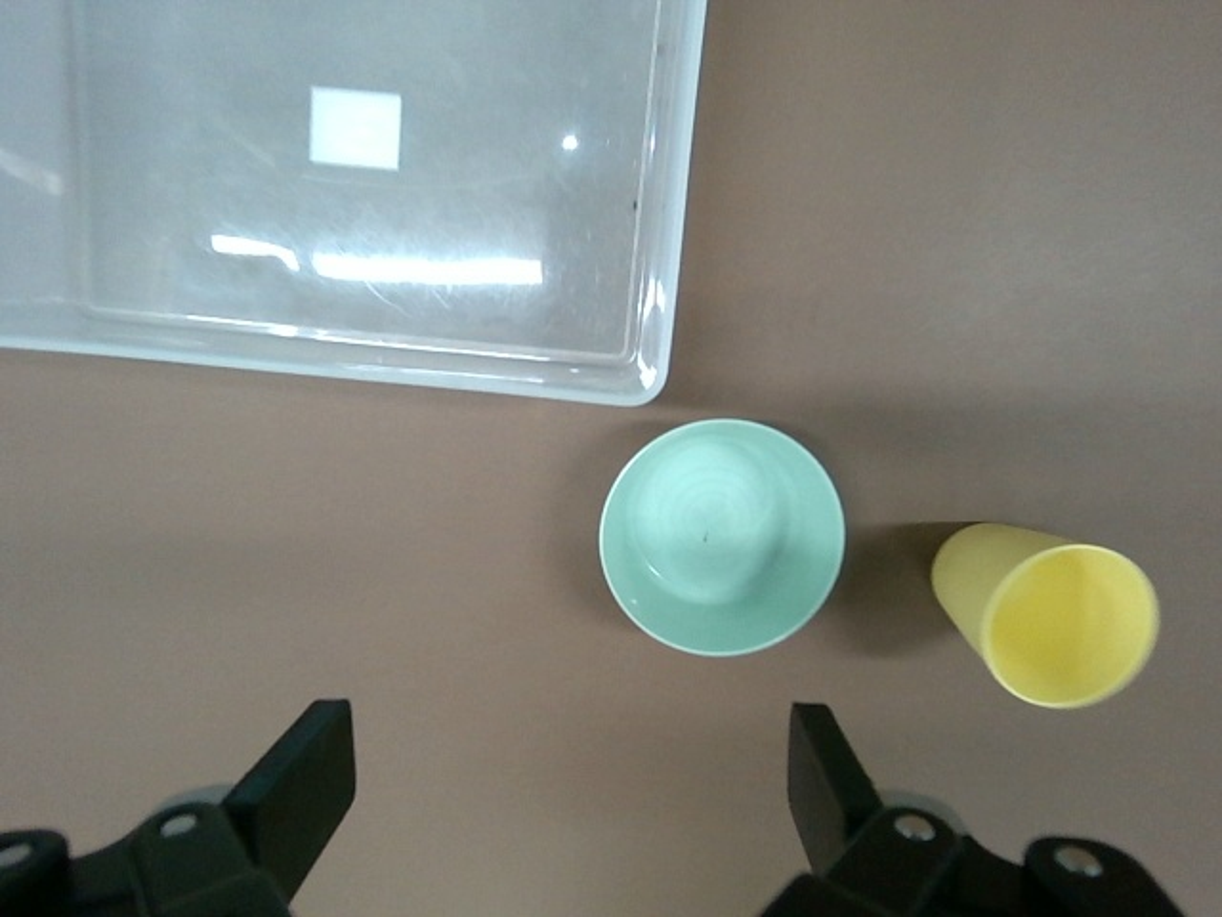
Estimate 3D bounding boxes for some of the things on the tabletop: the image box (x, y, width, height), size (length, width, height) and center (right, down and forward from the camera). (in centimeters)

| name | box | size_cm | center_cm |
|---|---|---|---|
| yellow cup | [932, 523, 227, 186] | [7.7, 7.4, 8.2] | [20.6, 7.1, 36.7] |
| mint green bowl | [600, 418, 244, 239] | [12.0, 11.2, 3.8] | [5.6, 3.9, 38.6] |

